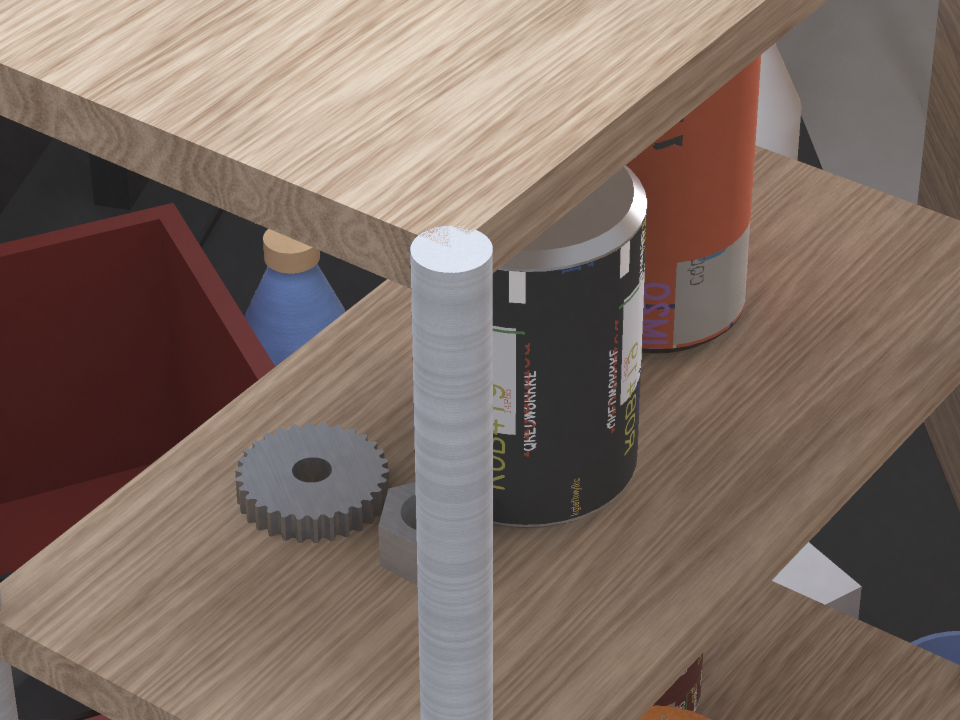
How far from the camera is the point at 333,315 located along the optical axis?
1553 millimetres

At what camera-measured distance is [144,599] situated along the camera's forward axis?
90.3cm

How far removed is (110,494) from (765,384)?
719 mm

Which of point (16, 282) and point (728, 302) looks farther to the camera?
point (16, 282)

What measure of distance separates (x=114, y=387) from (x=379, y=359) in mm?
636

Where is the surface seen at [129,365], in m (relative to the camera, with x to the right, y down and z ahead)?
(-0.197, 0.003, 1.610)

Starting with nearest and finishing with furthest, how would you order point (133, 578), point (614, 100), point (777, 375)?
point (614, 100)
point (133, 578)
point (777, 375)

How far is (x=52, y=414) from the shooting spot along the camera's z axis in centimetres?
160.8

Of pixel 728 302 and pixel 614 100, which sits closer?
pixel 614 100

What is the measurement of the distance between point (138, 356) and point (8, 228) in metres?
0.266

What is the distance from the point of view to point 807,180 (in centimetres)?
109.1

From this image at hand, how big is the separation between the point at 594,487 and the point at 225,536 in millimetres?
120

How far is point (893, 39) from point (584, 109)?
270.5 centimetres

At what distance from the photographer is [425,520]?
0.725 meters

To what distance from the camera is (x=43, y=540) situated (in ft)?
5.262

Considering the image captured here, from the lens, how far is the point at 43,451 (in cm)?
162.0

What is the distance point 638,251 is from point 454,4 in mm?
139

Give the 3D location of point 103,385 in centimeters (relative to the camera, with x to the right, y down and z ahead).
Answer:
(-21.2, 1.4, 161.1)

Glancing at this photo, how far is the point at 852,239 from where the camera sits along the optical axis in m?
1.060

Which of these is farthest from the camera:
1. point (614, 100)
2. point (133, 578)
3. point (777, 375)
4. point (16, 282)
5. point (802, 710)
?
point (16, 282)

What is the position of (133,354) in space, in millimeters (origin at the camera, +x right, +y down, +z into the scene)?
(-195, -3, 1607)

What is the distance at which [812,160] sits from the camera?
6.285 ft
